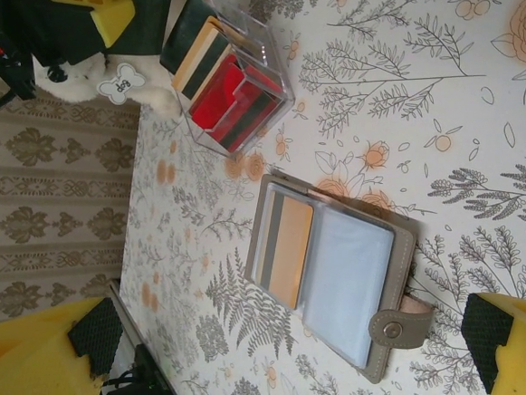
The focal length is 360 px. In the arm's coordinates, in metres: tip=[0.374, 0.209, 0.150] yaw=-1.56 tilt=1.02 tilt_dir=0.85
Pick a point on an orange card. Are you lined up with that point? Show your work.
Orange card: at (290, 250)
Where the gripper would land if it went straight down: (495, 271)
Offset right in the picture ~ -0.149 m
Offset up in the picture ~ 0.009 m
Picture right, in the arm's axes = (cos(yaw), sin(yaw)) = (cos(-1.56), sin(-1.56)) = (0.011, -1.000)
Picture up, in the arm's axes = (-sin(yaw), cos(yaw)) = (1.000, 0.011)
Move = offset right * picture right + offset up * picture up = -0.149 * (0.011, -1.000) + 0.009 * (1.000, 0.011) = (0.007, 0.149) m
New position = tip + move = (0.374, 0.209) + (0.007, 0.149) = (0.381, 0.358) m
Distance to move = sqrt(0.007**2 + 0.149**2) = 0.149 m
Lined up (within 0.02 m)? 0.149 >= 0.02, so no
